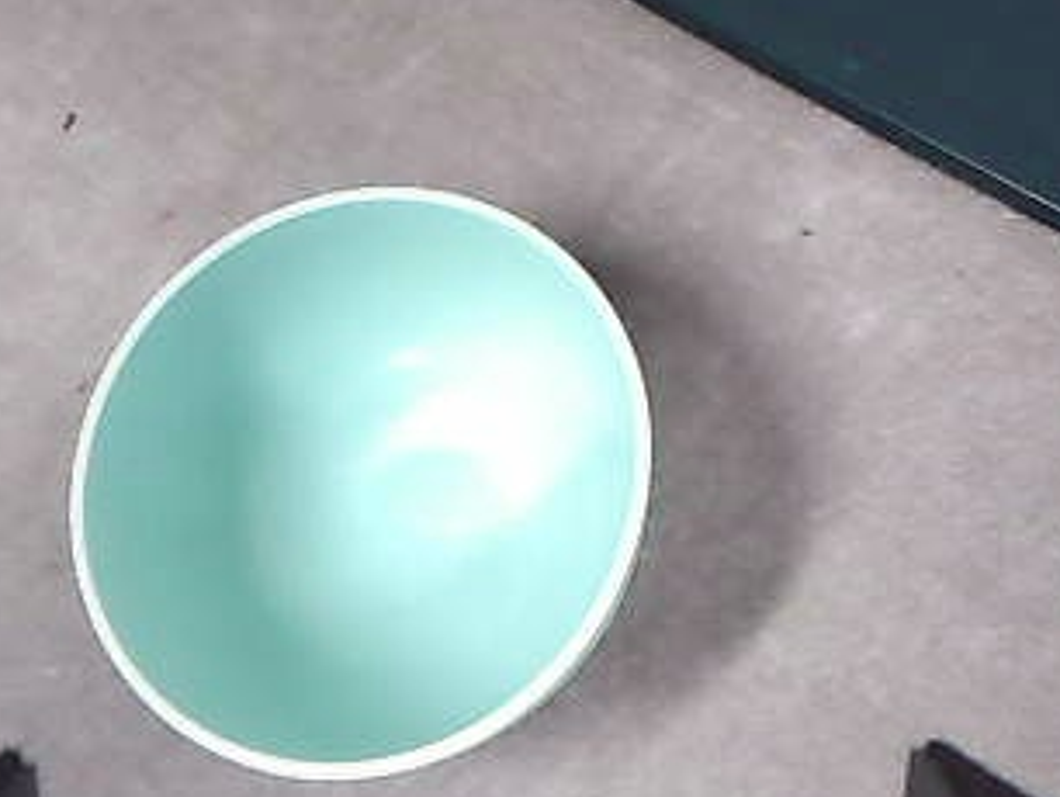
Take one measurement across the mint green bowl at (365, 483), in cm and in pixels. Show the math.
Actual span ~ 12.0 cm
Edge pixels: (71, 483), (649, 483)
Span in pixels = 649 - 71 = 578 px
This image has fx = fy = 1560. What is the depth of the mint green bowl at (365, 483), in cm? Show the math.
Distance = focal length * actual span / span in pixels = 1560 * 12.0 / 578 = 32.4 cm
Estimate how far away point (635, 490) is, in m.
0.29
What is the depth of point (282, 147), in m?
0.40
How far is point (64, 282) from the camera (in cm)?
40.3
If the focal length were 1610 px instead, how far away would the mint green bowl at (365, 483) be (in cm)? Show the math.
Distance = focal length * actual span / span in pixels = 1610 * 12.0 / 578 = 33.4 cm
